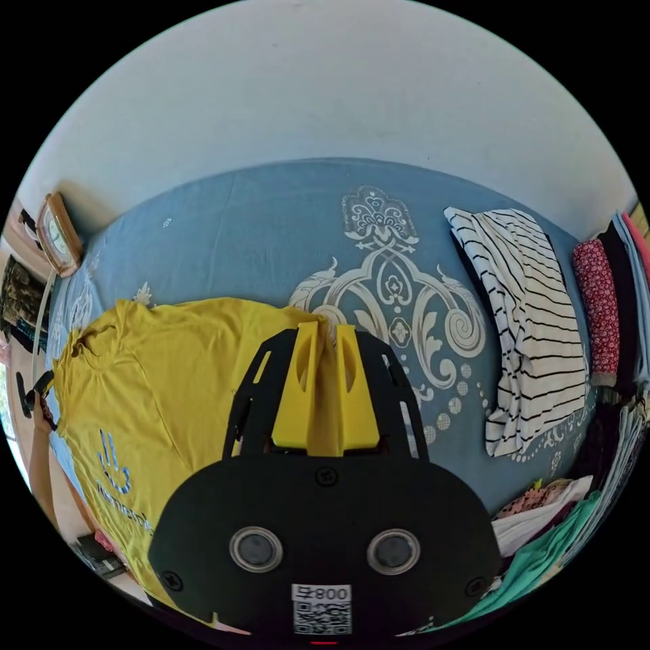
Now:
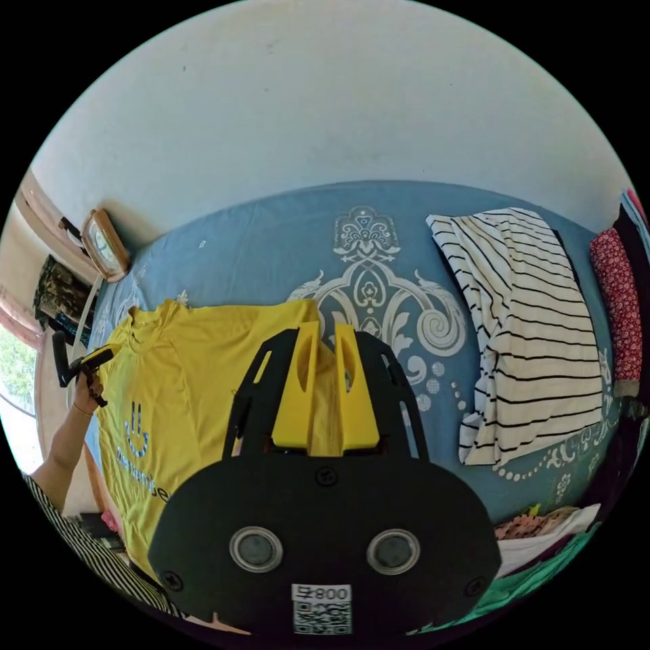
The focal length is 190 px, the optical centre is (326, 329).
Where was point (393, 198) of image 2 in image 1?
[402, 182]
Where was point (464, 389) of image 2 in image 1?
[486, 388]
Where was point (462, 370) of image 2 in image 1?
[484, 370]
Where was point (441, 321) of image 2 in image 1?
[465, 321]
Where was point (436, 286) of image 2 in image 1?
[458, 284]
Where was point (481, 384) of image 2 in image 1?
[504, 384]
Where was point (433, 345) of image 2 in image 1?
[460, 347]
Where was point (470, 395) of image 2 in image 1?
[492, 393]
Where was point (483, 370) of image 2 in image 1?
[506, 370]
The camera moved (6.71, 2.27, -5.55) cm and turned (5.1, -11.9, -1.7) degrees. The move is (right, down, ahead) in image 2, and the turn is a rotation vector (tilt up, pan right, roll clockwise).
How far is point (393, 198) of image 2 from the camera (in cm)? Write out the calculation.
Same point in image 1: (402, 182)
Lens distortion: too large to triangulate
Depth ≈ 31.4 cm
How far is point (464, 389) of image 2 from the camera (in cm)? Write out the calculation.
Same point in image 1: (486, 388)
Lens distortion: too large to triangulate
Depth ≈ 18.4 cm
